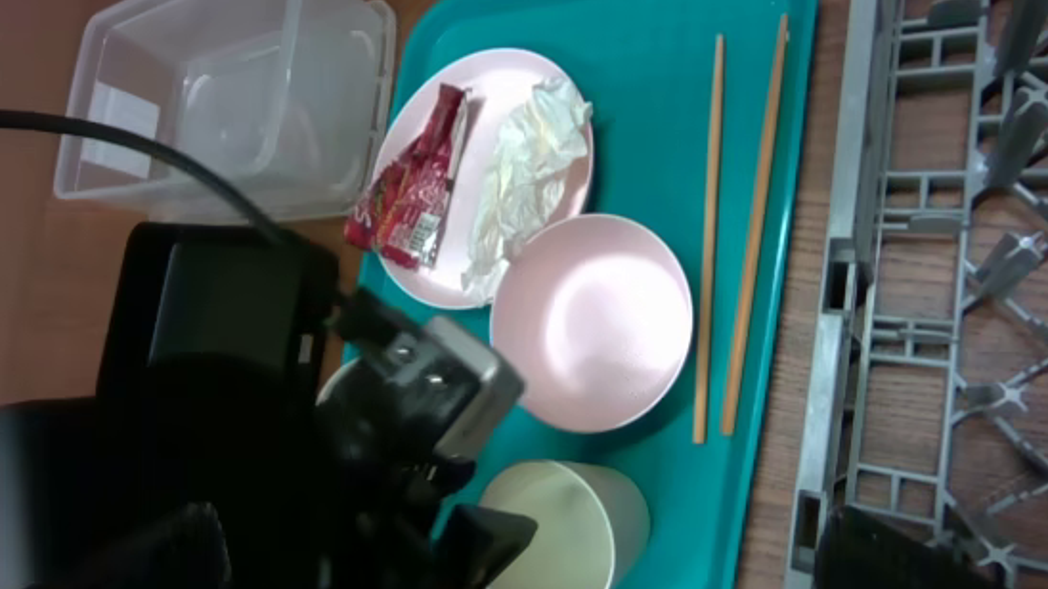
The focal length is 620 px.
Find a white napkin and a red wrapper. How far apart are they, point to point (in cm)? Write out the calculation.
White napkin: pixel (544, 144), depth ≈ 38.5 cm
Red wrapper: pixel (394, 226), depth ≈ 45.3 cm
Offset in the image plane ≈ 11.4 cm
Depth offset = 45.3 - 38.5 = 6.8 cm
Distance = √(offset in the image plane² + depth offset²) = √(11.4² + 6.8²) = 13.3 cm
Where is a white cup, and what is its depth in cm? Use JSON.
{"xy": [586, 505], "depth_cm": 29.8}
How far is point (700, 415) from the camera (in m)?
0.338
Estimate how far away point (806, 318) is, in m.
0.325
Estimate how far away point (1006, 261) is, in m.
0.216
